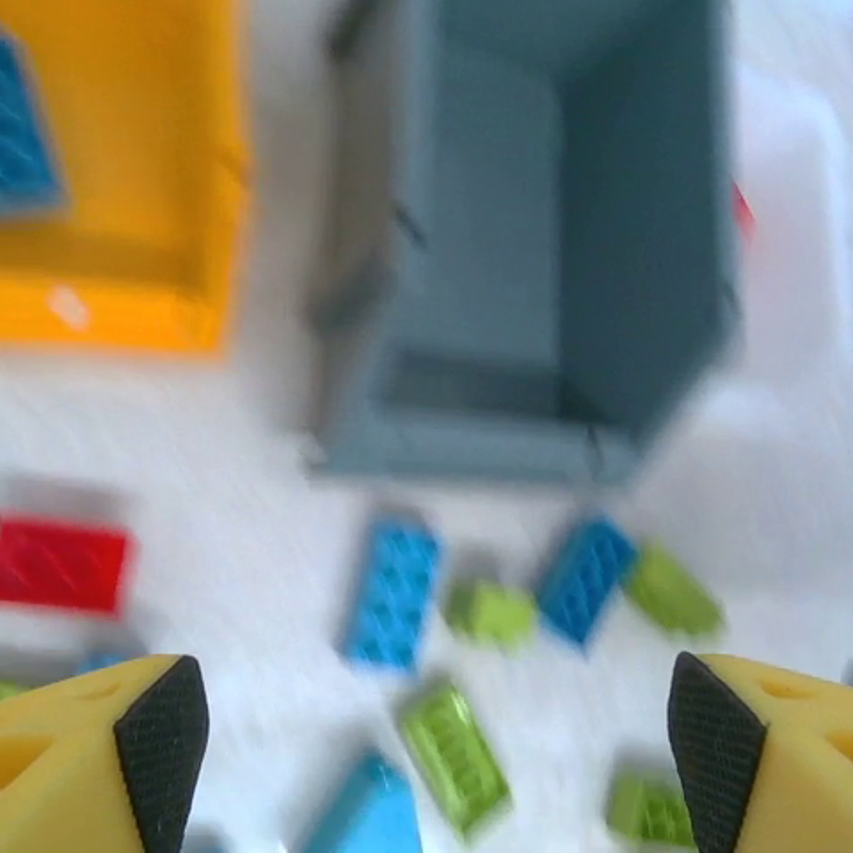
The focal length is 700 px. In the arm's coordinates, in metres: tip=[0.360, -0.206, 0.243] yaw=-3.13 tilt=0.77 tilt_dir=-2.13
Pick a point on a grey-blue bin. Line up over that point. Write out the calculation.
Grey-blue bin: at (550, 230)
Where the gripper would land: (186, 596)
Error right in the picture ≈ 0.181 m
Error up in the picture ≈ 0.193 m
Picture right, in the arm's axes = (cos(yaw), sin(yaw)) = (cos(-3.13), sin(-3.13)) = (-1.000, -0.012)
Picture up, in the arm's axes = (-sin(yaw), cos(yaw)) = (0.012, -1.000)
Move = error right * picture right + error up * picture up = 0.181 * (-1.000, -0.012) + 0.193 * (0.012, -1.000) = (-0.179, -0.195) m
Goal = tip + move = (0.360, -0.206) + (-0.179, -0.195) = (0.181, -0.401) m
Length of the move = sqrt((-0.179)^2 + (-0.195)^2) = 0.265 m
Already lined up (within 0.02 m)? 0.265 >= 0.02, so no
